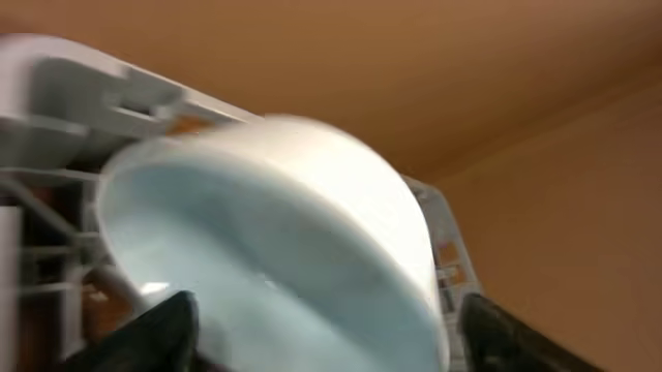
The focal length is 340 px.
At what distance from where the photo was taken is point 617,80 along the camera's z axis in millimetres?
471

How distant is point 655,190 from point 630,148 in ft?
0.227

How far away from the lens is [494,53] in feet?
1.120

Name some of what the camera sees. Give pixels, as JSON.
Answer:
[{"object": "light blue bowl", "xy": [270, 238]}]

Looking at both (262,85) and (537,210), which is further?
(537,210)

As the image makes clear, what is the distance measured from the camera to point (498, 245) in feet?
1.924

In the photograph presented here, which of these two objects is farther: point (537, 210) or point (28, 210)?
point (537, 210)

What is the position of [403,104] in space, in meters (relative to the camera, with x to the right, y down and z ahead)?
(0.089, -0.093, 0.390)

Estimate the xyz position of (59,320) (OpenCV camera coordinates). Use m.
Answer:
(-0.130, 0.066, 0.161)

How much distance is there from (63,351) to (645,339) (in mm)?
652

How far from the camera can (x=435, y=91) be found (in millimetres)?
380

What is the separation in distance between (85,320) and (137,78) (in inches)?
4.86

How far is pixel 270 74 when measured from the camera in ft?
0.955

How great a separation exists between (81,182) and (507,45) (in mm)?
378

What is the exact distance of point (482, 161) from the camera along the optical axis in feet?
2.034

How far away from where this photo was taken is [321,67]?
29.9 centimetres

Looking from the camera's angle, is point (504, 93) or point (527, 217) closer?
point (504, 93)

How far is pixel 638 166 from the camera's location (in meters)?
0.495
